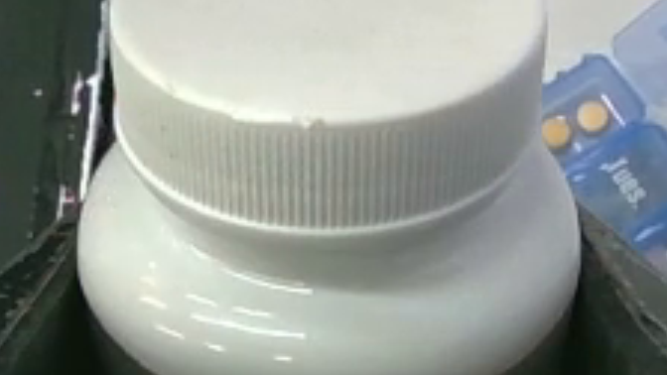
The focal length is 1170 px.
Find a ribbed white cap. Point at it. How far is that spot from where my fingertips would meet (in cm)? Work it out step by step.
Where the fingertips would meet: pixel (336, 218), depth: about 14.9 cm
Ribbed white cap: pixel (329, 66), depth: about 9.2 cm
Forward = object depth - fingertip depth = 9.2 - 14.9 = -5.7 cm
Right of the fingertips: about 0.0 cm
Down from the fingertips: about -1.8 cm
Total distance = sqrt(forward^2 + right^2 + down^2) = sqrt((-5.7)^2 + 0.0^2 + (-1.8)^2) = 6.0 cm
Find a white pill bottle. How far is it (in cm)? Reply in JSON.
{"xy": [329, 224], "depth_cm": 9.0}
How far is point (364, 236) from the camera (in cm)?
9.1
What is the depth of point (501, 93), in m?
0.092
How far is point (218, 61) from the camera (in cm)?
9.3
